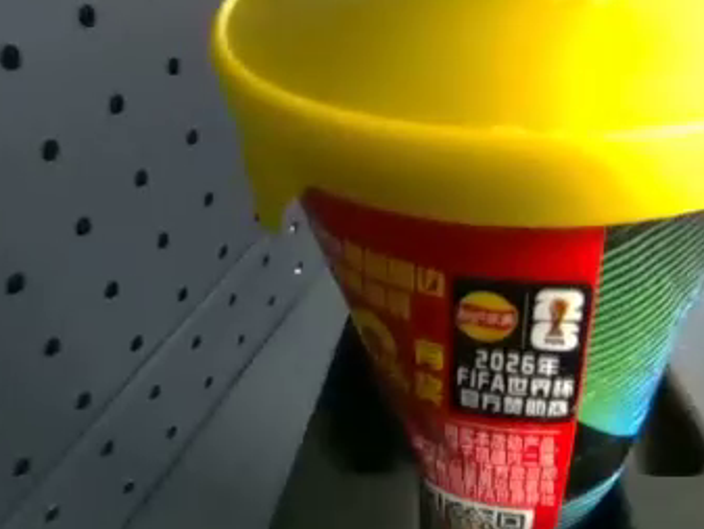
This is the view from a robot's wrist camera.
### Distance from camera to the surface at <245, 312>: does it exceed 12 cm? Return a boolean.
True

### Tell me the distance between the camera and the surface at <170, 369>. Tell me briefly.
24.6 cm or so.

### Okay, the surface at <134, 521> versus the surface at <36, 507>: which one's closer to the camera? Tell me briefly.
Looks like the surface at <36, 507>.

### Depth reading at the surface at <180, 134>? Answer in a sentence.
The depth is 22.5 cm.

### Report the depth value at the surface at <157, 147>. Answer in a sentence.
The depth is 21.8 cm.

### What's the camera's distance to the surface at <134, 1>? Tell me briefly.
Close to 19.4 cm.

